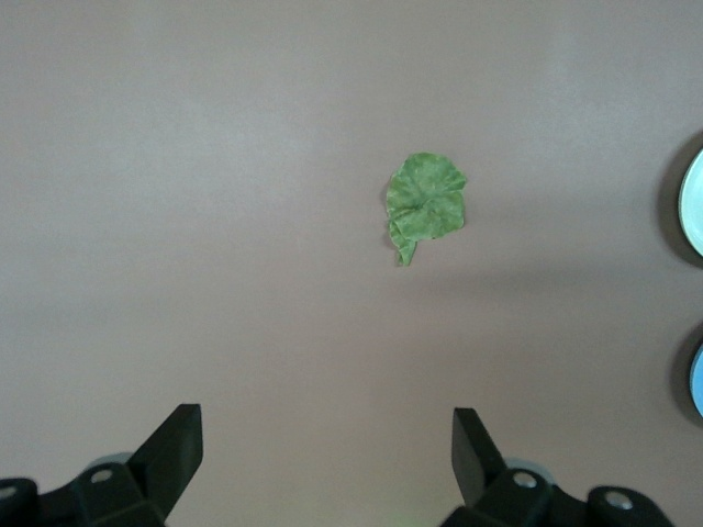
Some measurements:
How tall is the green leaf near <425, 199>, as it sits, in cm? 1.6 cm.
